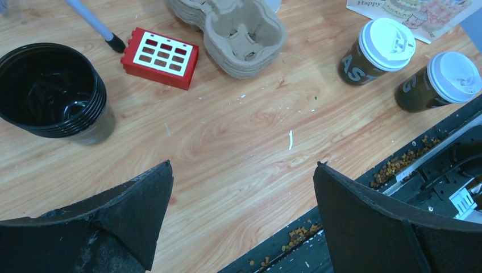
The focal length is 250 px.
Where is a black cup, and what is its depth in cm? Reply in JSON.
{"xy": [54, 104], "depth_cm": 29.4}
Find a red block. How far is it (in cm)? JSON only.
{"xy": [160, 59], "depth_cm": 35.8}
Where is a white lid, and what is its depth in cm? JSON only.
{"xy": [385, 38], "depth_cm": 37.3}
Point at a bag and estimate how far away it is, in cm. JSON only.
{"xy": [431, 16], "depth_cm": 48.0}
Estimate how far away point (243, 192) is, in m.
0.368
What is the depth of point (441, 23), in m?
0.486
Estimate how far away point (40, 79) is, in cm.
26.4
